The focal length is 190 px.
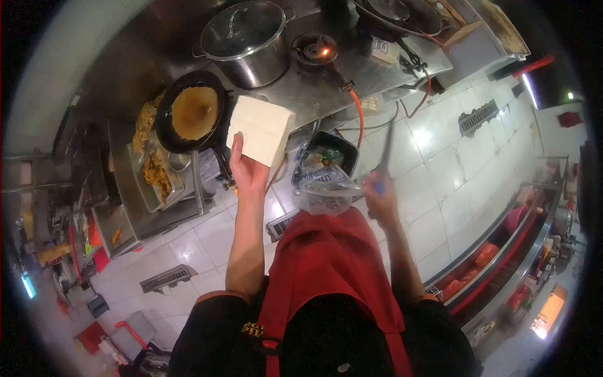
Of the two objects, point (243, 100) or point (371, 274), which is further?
point (243, 100)

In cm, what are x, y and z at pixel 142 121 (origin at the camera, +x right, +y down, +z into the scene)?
(-71.0, -31.4, 63.6)

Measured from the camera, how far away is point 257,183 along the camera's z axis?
39.5 centimetres

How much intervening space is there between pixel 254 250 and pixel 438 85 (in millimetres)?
1905

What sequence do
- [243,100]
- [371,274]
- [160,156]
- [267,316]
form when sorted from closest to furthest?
[267,316] → [371,274] → [243,100] → [160,156]

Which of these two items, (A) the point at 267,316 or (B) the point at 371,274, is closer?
(A) the point at 267,316

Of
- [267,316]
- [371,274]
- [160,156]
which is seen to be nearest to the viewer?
[267,316]

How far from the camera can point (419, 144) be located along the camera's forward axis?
1.366m

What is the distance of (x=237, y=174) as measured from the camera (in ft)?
1.243

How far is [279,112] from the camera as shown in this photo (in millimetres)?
331

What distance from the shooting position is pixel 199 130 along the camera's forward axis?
617 millimetres

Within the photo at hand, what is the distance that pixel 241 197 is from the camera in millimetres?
390

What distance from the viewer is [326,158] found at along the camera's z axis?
3.472 feet

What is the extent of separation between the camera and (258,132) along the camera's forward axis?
0.352m

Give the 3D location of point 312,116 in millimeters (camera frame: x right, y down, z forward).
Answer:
(61, -299, 751)

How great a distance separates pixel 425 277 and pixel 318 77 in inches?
72.59

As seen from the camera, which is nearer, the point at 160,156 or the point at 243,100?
the point at 243,100

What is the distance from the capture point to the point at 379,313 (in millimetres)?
213

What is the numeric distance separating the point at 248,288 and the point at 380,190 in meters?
0.343

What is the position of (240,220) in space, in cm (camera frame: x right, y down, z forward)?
(-12.0, 6.6, 39.0)

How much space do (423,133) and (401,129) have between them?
0.227 meters

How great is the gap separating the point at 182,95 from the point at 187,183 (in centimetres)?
40.1

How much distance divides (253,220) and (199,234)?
1.331 m
